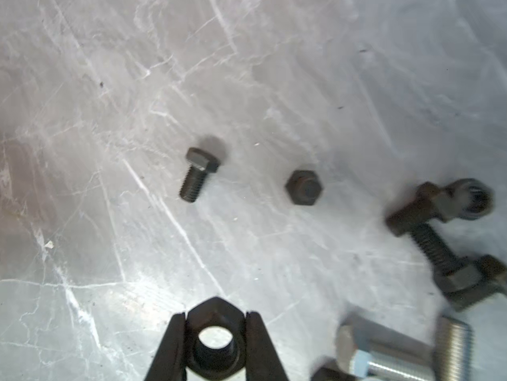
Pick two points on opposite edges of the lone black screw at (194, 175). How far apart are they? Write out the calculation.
Actual size ≈ 3.6 cm
Edge pixels: (183, 199), (206, 151)
Apparent size = sqrt((206 - 183)^2 + (199 - 151)^2) = 53 px
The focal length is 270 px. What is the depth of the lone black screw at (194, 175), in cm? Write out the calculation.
Depth = focal length * actual size / apparent size = 270 * 3.6 / 53 = 18.3 cm
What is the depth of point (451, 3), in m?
0.173
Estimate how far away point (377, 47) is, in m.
0.180
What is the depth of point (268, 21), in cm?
19.5
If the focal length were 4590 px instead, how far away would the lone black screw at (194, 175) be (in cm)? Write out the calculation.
Depth = focal length * actual size / apparent size = 4590 * 3.6 / 53 = 311.8 cm
